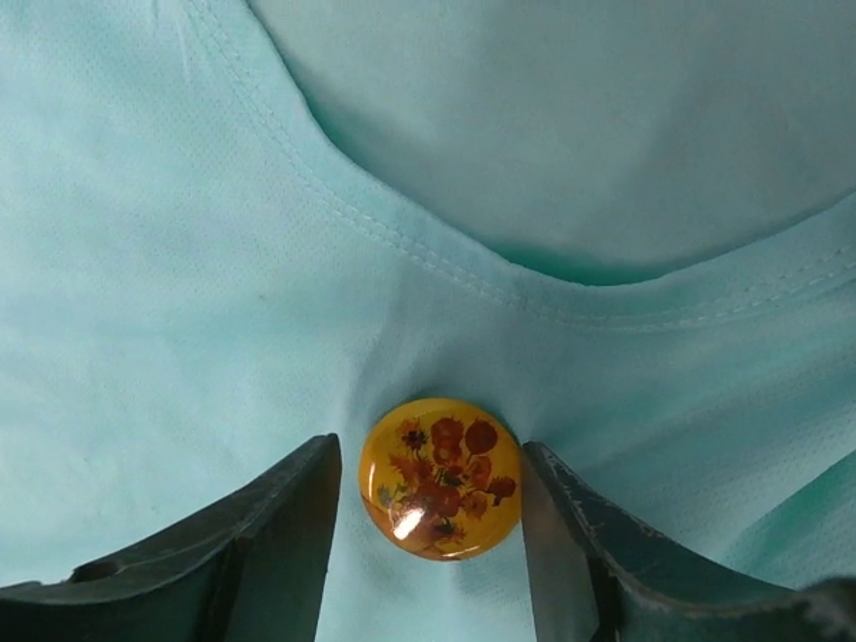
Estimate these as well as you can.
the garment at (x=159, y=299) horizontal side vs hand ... Left
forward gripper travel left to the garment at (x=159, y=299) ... 4.2 centimetres
